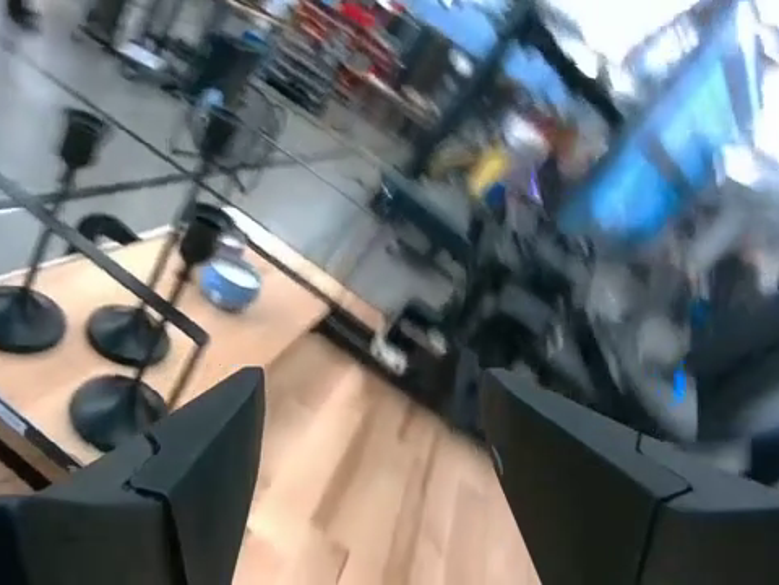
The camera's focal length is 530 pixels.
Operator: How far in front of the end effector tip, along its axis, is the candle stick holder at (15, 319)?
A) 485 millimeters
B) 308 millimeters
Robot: B) 308 millimeters
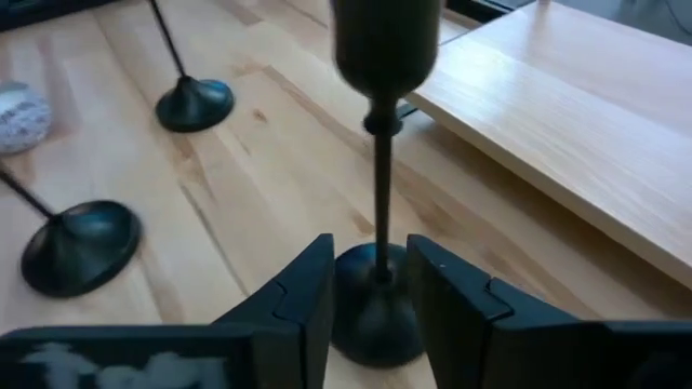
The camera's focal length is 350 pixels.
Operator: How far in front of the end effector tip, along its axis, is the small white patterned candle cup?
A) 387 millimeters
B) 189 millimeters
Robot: B) 189 millimeters
